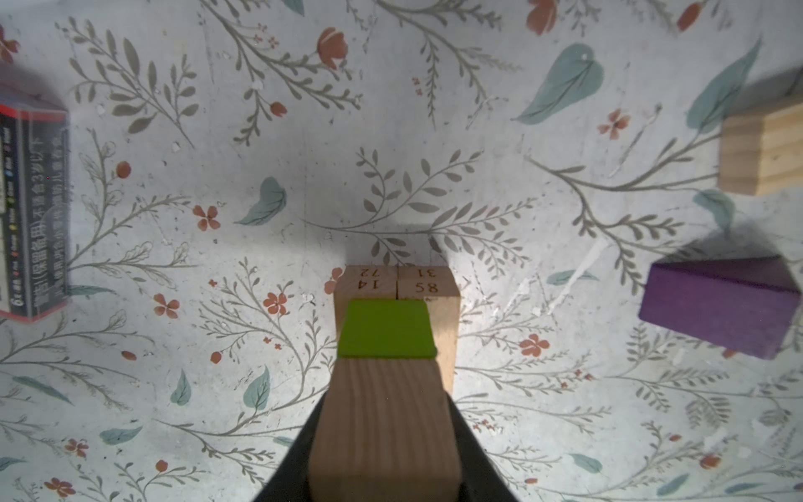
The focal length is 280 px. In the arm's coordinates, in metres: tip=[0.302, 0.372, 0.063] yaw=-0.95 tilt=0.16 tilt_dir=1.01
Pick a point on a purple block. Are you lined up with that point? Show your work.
Purple block: pixel (716, 304)
Going straight down, the gripper lands at: (390, 315)
Offset right in the image ~ 0.140 m
Offset up in the image ~ 0.018 m
Image right, in the arm's axes = (cos(yaw), sin(yaw)) = (cos(-0.95), sin(-0.95)) = (0.582, -0.813)
Image up, in the arm's axes = (-sin(yaw), cos(yaw)) = (0.813, 0.582)
Move = offset right * image right + offset up * image up = 0.140 * (0.582, -0.813) + 0.018 * (0.813, 0.582) = (0.096, -0.103) m
New position = tip + move = (0.302, 0.372) + (0.096, -0.103) = (0.398, 0.269) m
Length of the move = sqrt(0.096**2 + (-0.103)**2) = 0.141 m
Lined up (within 0.02 m)? 0.141 >= 0.02, so no
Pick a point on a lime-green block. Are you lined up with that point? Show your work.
Lime-green block: pixel (387, 327)
Going straight down, the gripper lands at: (390, 315)
Offset right in the image ~ 0.001 m
Offset up in the image ~ 0.026 m (measured in the arm's xy plane; from this camera angle, the point appears below the landing spot)
Image right, in the arm's axes = (cos(yaw), sin(yaw)) = (cos(-0.95), sin(-0.95)) = (0.582, -0.813)
Image up, in the arm's axes = (-sin(yaw), cos(yaw)) = (0.813, 0.582)
Move = offset right * image right + offset up * image up = 0.001 * (0.582, -0.813) + 0.026 * (0.813, 0.582) = (0.022, 0.014) m
New position = tip + move = (0.302, 0.372) + (0.022, 0.014) = (0.324, 0.386) m
Length of the move = sqrt(0.022**2 + 0.014**2) = 0.026 m
Lined up (within 0.02 m)? 0.026 >= 0.02, so no
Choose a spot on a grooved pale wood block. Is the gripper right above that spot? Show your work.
Grooved pale wood block: pixel (382, 400)
Going straight down, the gripper lands at: (390, 315)
Offset right in the image ~ 0.002 m
Offset up in the image ~ 0.025 m (measured in the arm's xy plane; from this camera angle, the point appears below the landing spot)
Image right, in the arm's axes = (cos(yaw), sin(yaw)) = (cos(-0.95), sin(-0.95)) = (0.582, -0.813)
Image up, in the arm's axes = (-sin(yaw), cos(yaw)) = (0.813, 0.582)
Move = offset right * image right + offset up * image up = 0.002 * (0.582, -0.813) + 0.025 * (0.813, 0.582) = (0.021, 0.013) m
New position = tip + move = (0.302, 0.372) + (0.021, 0.013) = (0.323, 0.385) m
Length of the move = sqrt(0.021**2 + 0.013**2) = 0.025 m
Lined up (within 0.02 m)? 0.025 >= 0.02, so no
